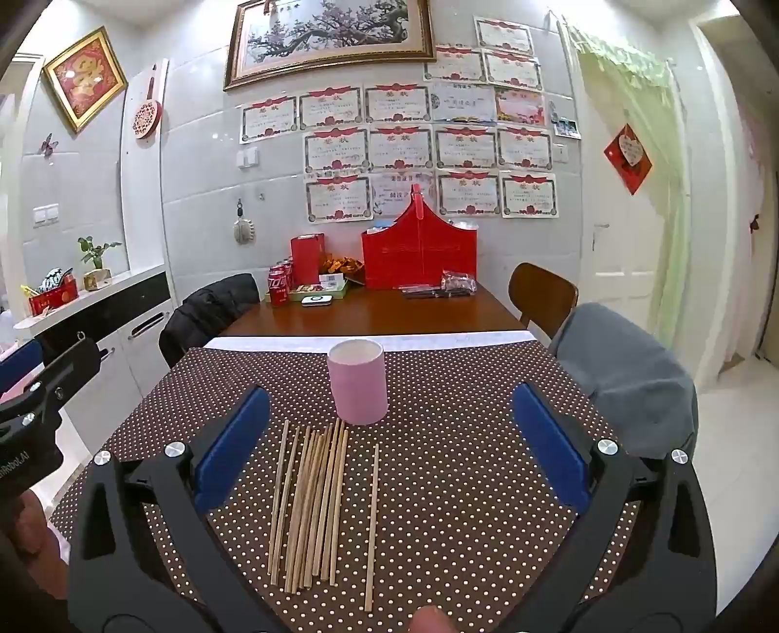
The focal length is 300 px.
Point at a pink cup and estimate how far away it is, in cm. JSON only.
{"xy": [355, 363], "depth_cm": 38.8}
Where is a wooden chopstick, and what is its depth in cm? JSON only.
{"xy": [374, 497], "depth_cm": 29.4}
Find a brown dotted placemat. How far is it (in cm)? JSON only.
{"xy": [472, 522], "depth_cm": 24.8}
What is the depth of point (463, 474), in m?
0.32
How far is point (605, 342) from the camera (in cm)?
52.0
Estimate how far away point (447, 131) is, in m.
1.09
